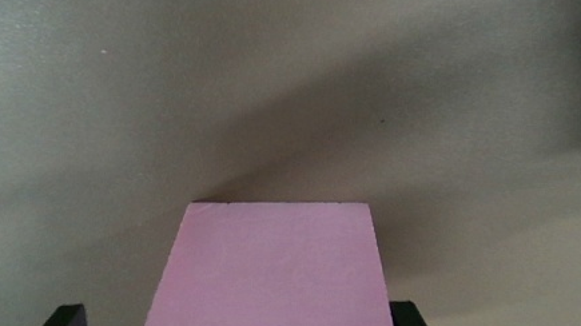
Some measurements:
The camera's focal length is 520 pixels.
how far left or right do the fingers have to go to be in line with the pink block @ 270,314
Reply in plain English.
Answer:
My estimate is 10 millimeters to the right.
